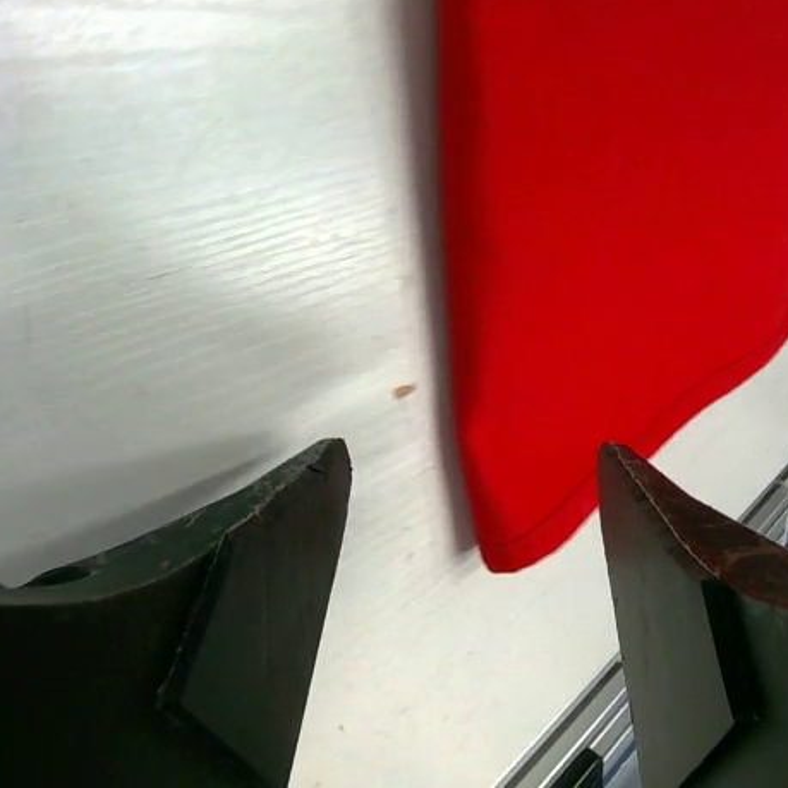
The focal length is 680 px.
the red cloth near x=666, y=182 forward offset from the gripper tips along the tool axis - 0.116 m
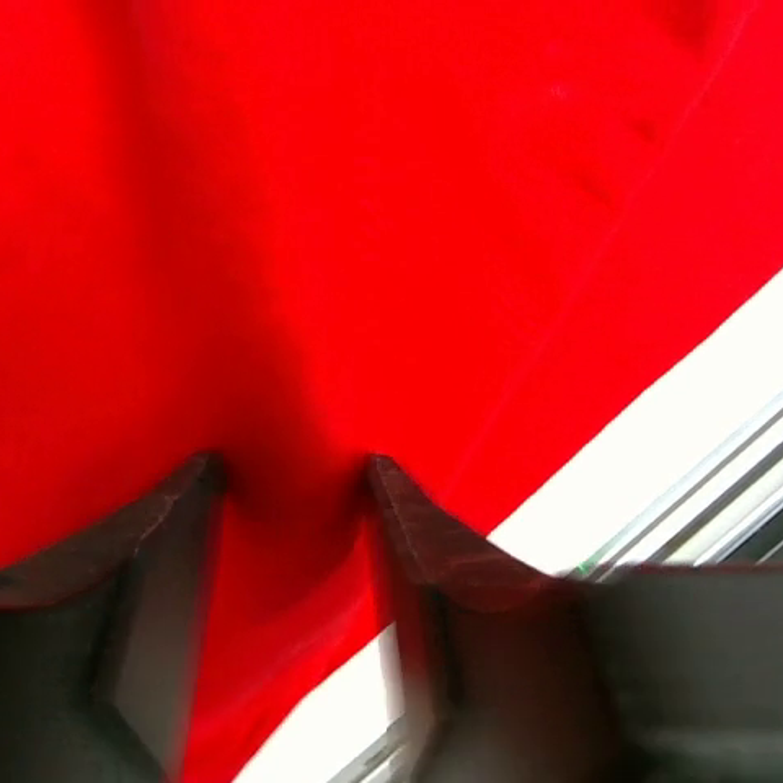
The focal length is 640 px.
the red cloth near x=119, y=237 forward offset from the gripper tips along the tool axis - 0.029 m
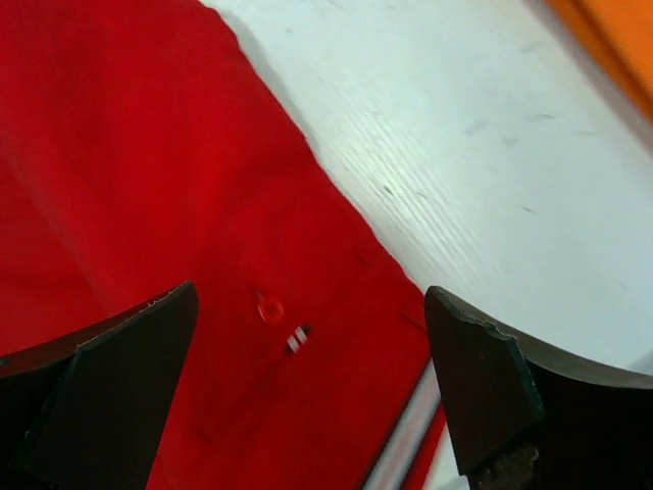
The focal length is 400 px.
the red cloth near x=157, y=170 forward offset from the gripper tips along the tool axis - 0.102 m
